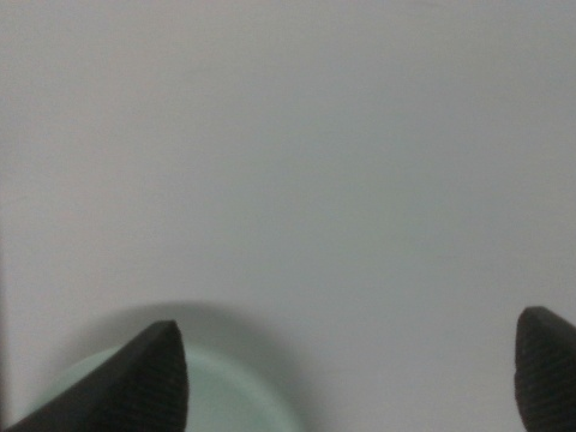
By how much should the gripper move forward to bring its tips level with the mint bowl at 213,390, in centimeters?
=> 17.0
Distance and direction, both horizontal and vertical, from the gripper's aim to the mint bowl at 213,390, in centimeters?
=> left 7.9, down 14.4
